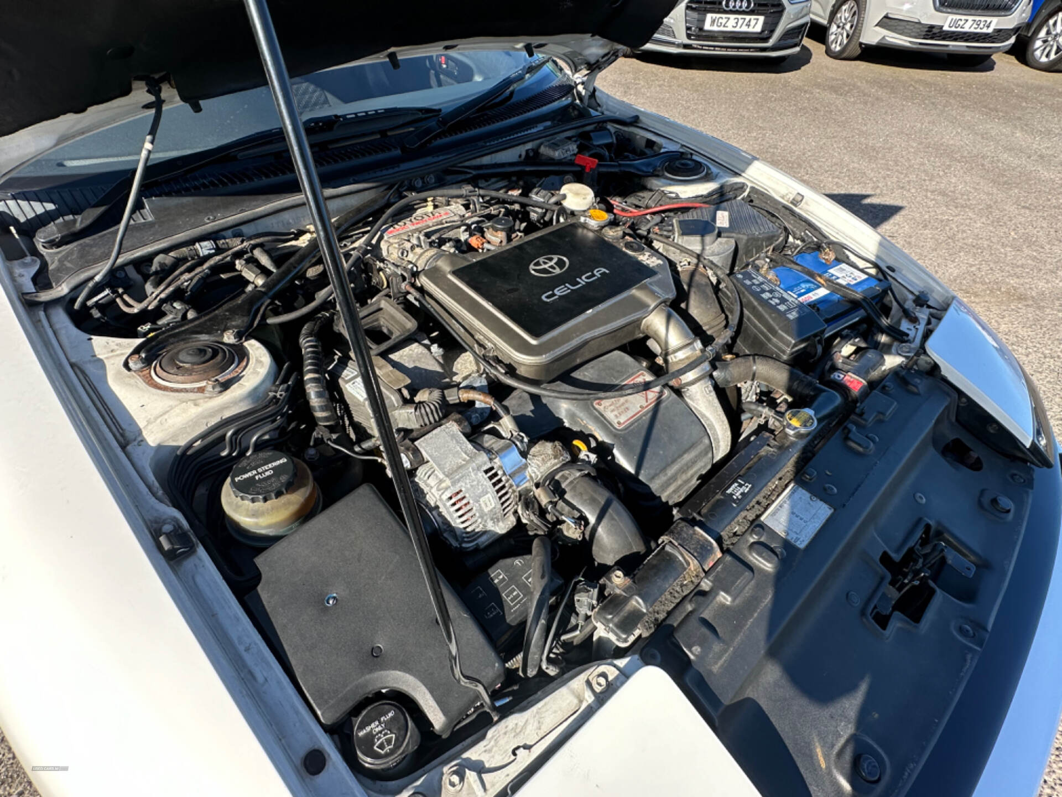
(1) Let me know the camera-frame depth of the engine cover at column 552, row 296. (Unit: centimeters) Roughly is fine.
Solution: The distance between the lens and the engine cover at column 552, row 296 is 111 centimeters.
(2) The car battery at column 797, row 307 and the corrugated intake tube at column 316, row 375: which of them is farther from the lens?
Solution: Given the car battery at column 797, row 307 and the corrugated intake tube at column 316, row 375, the farther one from the lens is the car battery.
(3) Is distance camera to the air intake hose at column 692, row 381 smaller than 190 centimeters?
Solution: yep
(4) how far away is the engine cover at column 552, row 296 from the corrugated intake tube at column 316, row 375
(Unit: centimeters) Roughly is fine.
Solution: Measured point to point, the corrugated intake tube at column 316, row 375 and the engine cover at column 552, row 296 are 36 centimeters apart.
